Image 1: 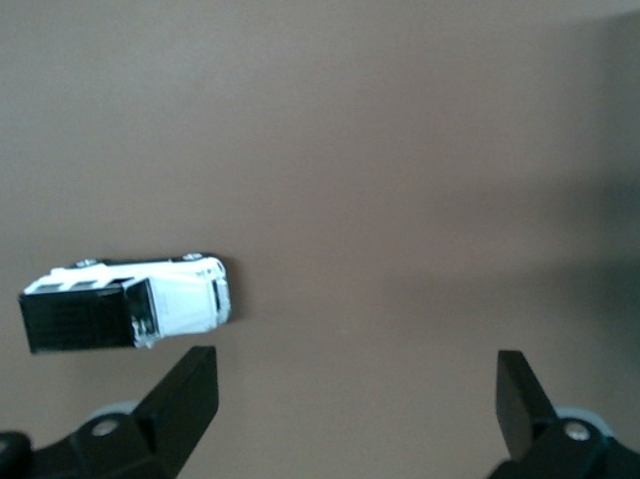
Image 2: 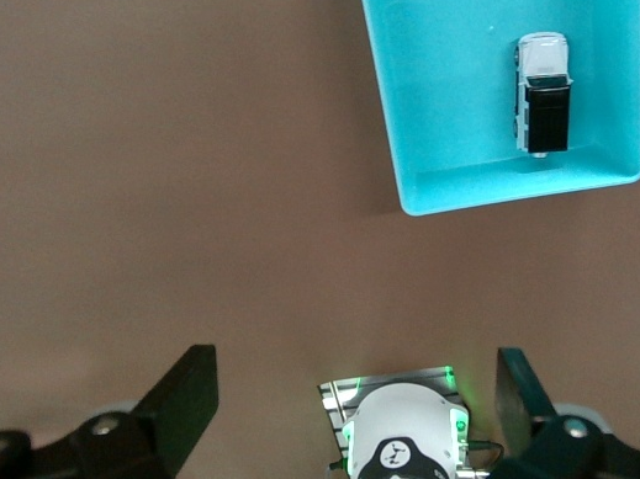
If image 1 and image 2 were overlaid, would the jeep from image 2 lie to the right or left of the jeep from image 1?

right

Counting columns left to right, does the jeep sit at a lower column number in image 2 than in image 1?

no

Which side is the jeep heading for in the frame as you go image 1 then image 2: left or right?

right

